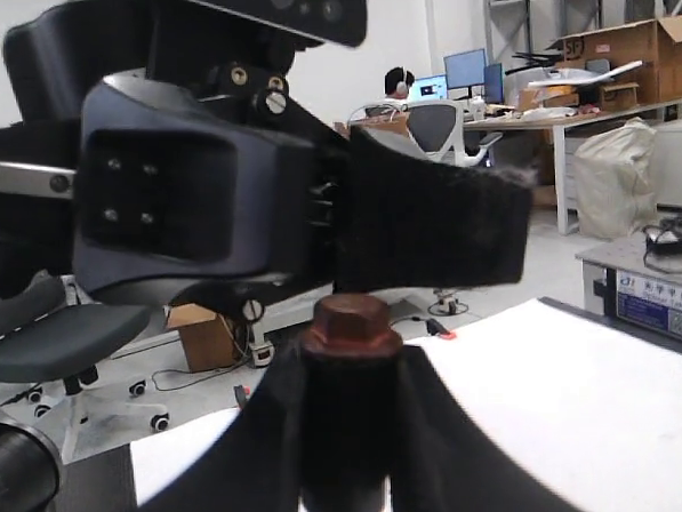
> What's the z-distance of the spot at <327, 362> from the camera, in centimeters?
It's roughly 10.1 cm from the lens.
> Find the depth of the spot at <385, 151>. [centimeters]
Roughly 13.6 cm.
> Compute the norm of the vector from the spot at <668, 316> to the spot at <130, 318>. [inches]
76.2 in
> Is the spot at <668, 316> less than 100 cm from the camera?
yep
